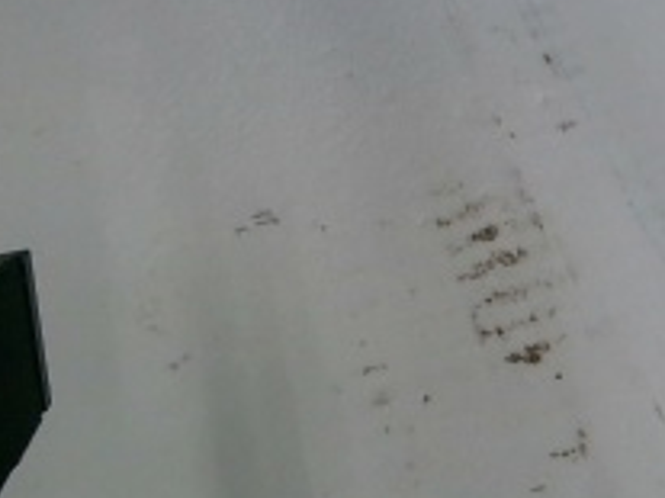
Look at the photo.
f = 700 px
(1) The spot at pixel (123, 297) or the spot at pixel (139, 24): which one is farther away from the camera?
Solution: The spot at pixel (139, 24).
(2) Estimate how far from the lens the bare sheet at (310, 88) is.
Solution: Roughly 27.1 centimetres.
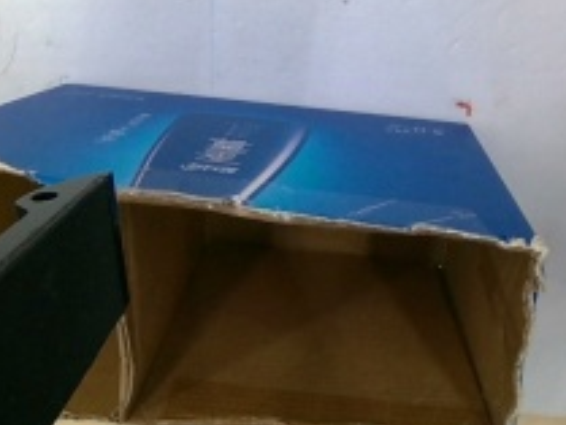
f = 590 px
(3) The spot at pixel (299, 334) or the spot at pixel (329, 234): which one is farther away from the camera?
Solution: The spot at pixel (329, 234).
(4) Estimate how far from the lens the box at (304, 166) is.
Solution: Roughly 24.2 centimetres.
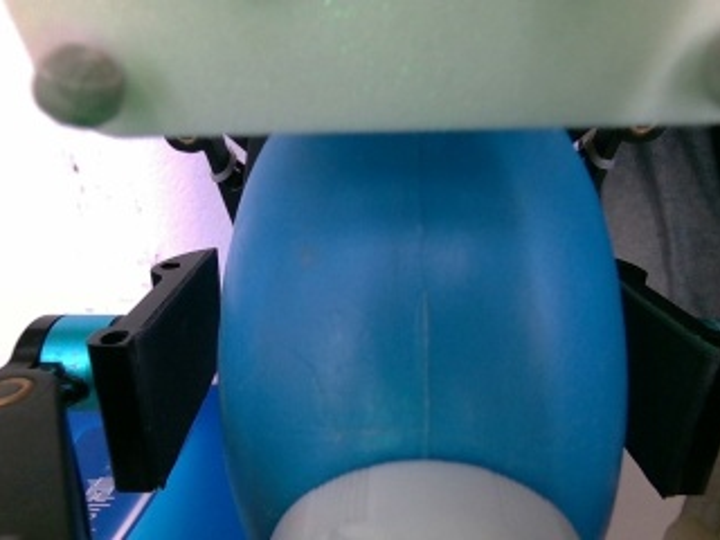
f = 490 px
(5) The spot at pixel (30, 266) or the spot at pixel (248, 291): which one is farther away from the camera?
Solution: The spot at pixel (30, 266).
(6) Estimate how far from the lens the blue bottle at (421, 338) is.
Solution: Roughly 5.4 centimetres.
